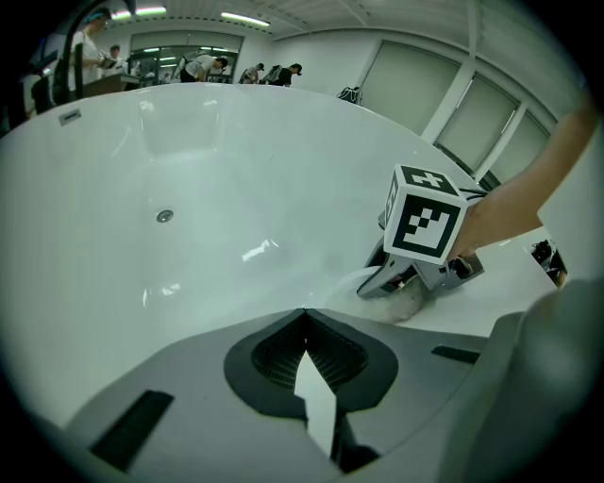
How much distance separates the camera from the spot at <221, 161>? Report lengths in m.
0.696 metres.
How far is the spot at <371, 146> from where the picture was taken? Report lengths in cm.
23.6 centimetres.
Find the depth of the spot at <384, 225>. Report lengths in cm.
17.6 centimetres.
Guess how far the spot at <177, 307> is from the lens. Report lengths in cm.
27.4 centimetres.
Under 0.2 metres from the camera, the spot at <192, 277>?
Nope.
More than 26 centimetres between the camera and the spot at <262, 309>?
Yep.
